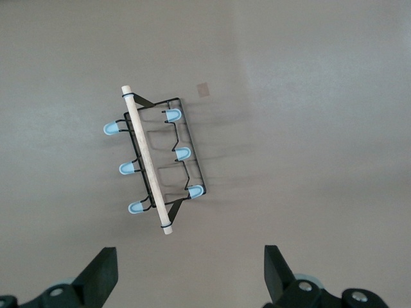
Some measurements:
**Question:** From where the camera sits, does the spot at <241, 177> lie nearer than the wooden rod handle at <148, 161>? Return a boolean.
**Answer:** False

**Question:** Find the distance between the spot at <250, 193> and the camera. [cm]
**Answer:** Approximately 57.9 centimeters.

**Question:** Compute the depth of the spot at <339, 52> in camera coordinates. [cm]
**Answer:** I'd estimate 54.2 centimeters.

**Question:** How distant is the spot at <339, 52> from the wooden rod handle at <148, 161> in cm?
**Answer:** I'd say 47.4 centimeters.

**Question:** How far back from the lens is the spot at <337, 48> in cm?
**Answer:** The depth is 54.1 centimeters.

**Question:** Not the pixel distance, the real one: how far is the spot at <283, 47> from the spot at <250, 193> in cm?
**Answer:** Looks like 33.3 centimeters.

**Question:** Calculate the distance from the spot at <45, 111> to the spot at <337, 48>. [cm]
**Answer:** The distance is about 66.6 centimeters.

